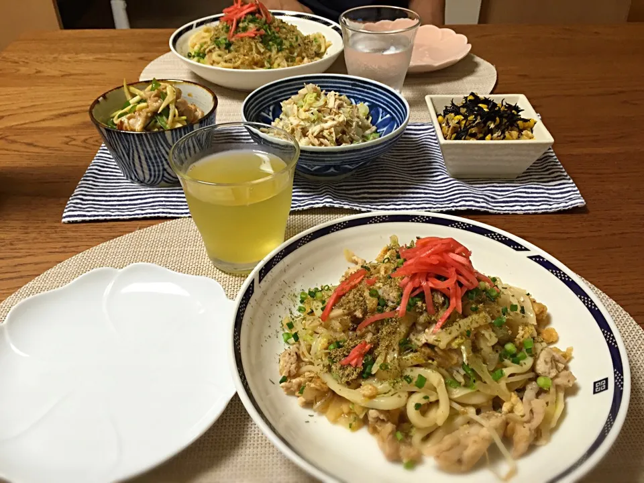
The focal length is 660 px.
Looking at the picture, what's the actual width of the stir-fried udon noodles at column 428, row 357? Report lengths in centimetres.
about 19 cm

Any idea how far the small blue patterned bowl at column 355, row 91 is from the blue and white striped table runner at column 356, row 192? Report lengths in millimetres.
about 130 mm

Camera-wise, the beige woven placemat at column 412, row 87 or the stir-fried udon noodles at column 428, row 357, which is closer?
the stir-fried udon noodles

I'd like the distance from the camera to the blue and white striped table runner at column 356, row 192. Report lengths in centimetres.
about 60 cm

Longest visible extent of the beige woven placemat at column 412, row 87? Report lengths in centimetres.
about 41 cm

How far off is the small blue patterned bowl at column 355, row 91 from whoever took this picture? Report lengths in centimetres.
about 67 cm

